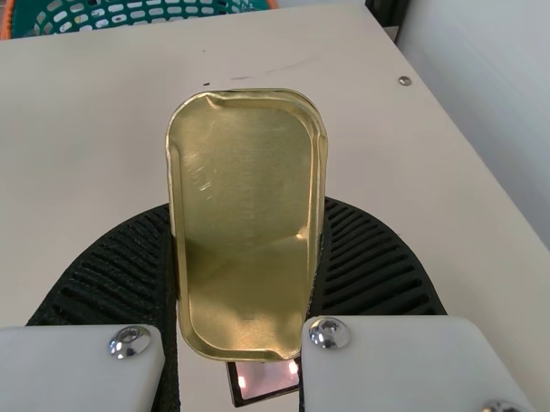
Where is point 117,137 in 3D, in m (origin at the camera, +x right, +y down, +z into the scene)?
(-0.147, -0.064, 0.332)

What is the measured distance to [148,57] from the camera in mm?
398

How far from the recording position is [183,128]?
9.9cm

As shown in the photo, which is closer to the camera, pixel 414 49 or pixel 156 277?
pixel 156 277

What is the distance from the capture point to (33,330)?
64mm

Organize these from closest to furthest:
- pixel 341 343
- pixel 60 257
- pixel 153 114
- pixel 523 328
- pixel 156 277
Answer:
pixel 341 343 → pixel 156 277 → pixel 523 328 → pixel 60 257 → pixel 153 114

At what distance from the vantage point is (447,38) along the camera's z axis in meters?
0.396

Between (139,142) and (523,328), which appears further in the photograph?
(139,142)

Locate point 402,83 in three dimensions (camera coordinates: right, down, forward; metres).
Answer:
(0.141, -0.135, 0.389)

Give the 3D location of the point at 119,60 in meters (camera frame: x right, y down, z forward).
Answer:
(-0.174, -0.163, 0.394)

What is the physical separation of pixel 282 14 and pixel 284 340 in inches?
17.80

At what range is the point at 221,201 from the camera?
0.103 metres

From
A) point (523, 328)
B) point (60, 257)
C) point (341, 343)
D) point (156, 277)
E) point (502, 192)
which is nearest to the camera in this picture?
point (341, 343)

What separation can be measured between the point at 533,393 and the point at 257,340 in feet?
0.709

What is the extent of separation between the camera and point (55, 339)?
63 mm

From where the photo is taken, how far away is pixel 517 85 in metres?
0.323

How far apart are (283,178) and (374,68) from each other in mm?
354

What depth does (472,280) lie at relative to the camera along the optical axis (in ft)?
0.865

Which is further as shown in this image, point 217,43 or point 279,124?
point 217,43

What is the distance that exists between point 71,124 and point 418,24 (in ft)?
1.362

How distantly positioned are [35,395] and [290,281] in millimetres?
67

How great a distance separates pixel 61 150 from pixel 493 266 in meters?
0.378

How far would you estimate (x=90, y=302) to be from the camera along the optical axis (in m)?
0.078
